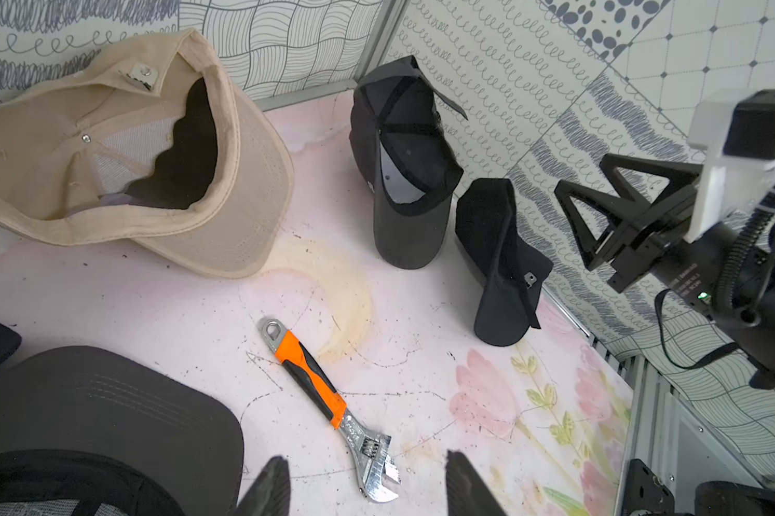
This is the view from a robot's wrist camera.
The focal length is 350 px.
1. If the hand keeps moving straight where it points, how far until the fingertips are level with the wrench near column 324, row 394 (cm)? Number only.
19.7
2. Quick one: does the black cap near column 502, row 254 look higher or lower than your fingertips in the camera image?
Higher
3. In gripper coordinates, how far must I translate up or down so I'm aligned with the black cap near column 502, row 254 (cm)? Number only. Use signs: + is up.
-9.7
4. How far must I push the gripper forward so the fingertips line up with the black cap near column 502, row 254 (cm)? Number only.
36.3
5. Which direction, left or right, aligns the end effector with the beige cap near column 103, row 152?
left
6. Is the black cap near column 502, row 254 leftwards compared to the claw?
No
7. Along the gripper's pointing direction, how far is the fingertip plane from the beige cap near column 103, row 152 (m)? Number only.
0.324
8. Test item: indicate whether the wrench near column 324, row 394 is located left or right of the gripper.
left
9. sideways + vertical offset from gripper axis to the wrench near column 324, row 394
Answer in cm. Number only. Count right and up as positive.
[-4.3, -16.6]
